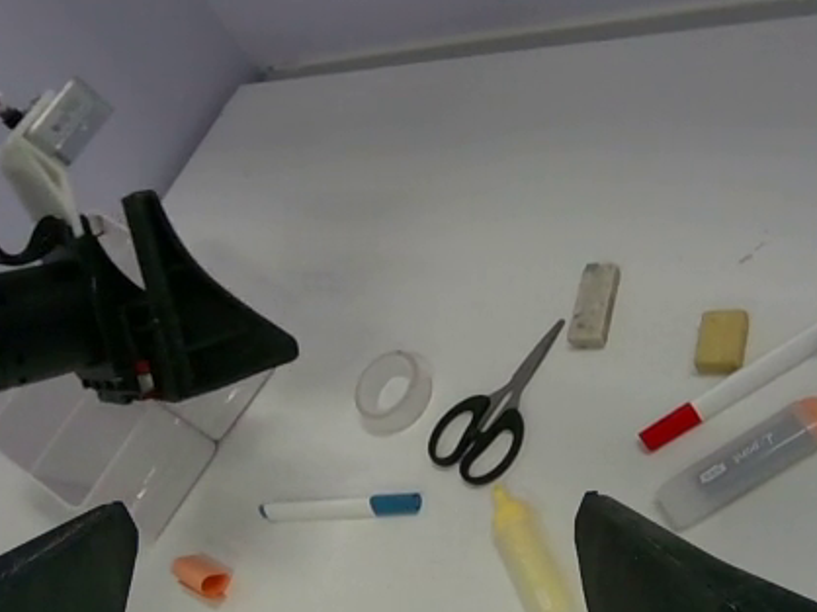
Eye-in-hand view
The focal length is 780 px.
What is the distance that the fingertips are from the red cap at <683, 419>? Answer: That's about 11.2 in.
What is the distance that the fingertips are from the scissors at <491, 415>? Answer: That's about 12.5 in.
